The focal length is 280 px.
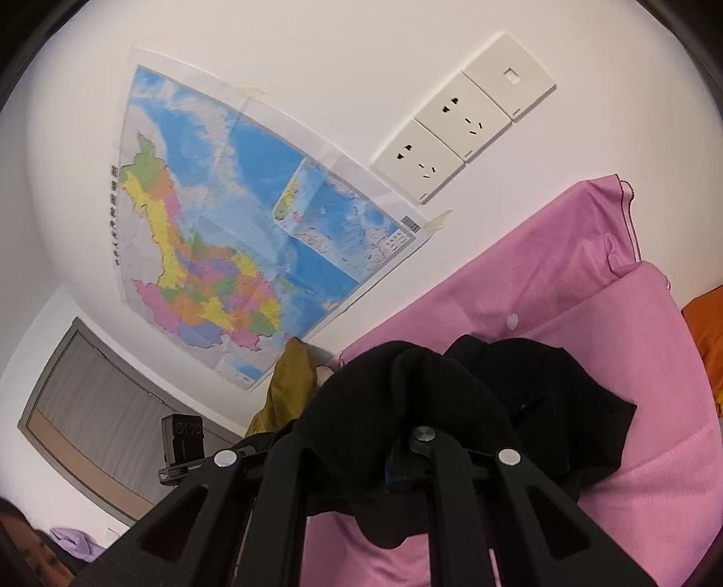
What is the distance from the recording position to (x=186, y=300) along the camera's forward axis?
0.673 metres

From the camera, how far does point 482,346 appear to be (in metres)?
0.341

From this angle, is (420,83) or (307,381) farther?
(307,381)

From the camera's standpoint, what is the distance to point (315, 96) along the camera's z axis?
10.91 inches

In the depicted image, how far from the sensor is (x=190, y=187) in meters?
0.409

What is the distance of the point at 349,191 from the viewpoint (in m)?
0.367

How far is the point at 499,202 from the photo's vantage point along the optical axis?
0.319 m

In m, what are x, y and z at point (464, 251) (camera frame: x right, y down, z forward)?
(0.154, -0.082, 0.386)

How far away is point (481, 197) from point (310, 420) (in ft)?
1.142

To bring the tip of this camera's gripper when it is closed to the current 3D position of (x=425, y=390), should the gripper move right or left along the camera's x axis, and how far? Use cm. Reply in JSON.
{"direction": "right", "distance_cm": 2.4}

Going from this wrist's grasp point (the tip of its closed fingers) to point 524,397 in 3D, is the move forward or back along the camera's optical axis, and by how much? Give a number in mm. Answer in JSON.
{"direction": "forward", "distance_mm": 104}

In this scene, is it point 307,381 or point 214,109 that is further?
point 307,381

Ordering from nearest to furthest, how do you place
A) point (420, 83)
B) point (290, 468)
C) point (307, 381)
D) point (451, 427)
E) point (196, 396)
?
1. point (290, 468)
2. point (451, 427)
3. point (420, 83)
4. point (307, 381)
5. point (196, 396)

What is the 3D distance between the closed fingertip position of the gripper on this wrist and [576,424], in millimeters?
198

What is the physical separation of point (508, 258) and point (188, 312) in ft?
2.638

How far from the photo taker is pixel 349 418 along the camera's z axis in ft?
0.269

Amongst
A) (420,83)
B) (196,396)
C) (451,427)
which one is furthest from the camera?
(196,396)

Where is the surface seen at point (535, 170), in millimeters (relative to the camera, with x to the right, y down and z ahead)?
(222, -175, 272)

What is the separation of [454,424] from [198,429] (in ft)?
1.328

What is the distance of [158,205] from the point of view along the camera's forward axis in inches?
17.83

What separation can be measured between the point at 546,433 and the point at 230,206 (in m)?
0.538

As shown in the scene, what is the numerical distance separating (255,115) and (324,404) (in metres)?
0.396

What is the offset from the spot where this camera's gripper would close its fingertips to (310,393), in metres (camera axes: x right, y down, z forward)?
(-0.103, 0.140, 0.417)

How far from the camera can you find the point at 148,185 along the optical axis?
16.55 inches

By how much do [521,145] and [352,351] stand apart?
50.4 cm

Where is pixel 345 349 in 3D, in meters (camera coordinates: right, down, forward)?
(-0.032, 0.094, 0.624)
